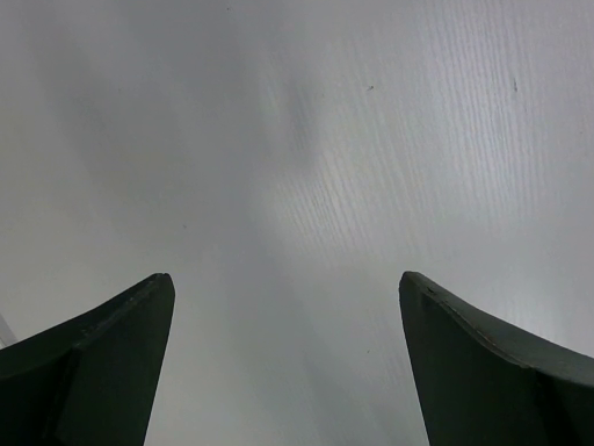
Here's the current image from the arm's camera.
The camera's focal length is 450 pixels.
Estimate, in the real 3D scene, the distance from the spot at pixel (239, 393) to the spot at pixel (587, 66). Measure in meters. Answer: I'd say 0.305 m.
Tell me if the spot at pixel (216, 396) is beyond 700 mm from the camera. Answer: no
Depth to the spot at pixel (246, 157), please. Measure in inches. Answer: I'd say 10.5 in.
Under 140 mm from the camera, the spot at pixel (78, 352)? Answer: yes
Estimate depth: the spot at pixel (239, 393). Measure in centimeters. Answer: Somewhere near 32.2 cm.
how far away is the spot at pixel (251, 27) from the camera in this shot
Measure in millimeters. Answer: I'd say 244 mm.
